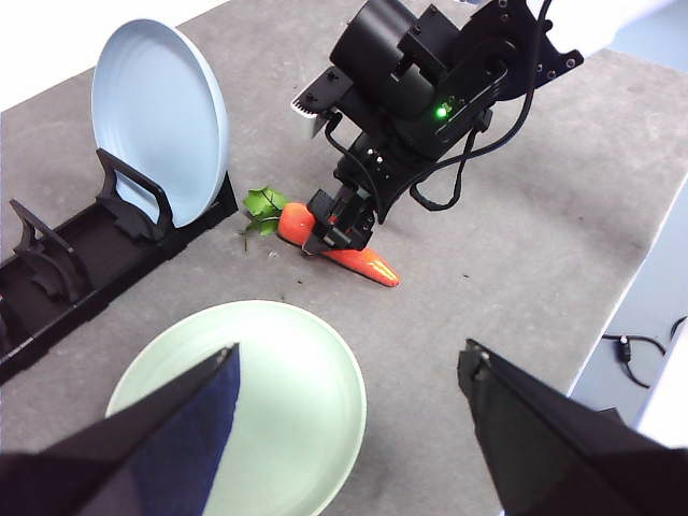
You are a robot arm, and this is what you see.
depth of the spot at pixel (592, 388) 127.8 cm
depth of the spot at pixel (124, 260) 50.3 cm
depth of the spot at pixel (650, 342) 134.5 cm
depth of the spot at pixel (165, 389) 10.1 cm
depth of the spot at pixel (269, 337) 43.8 cm
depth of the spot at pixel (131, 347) 44.9 cm
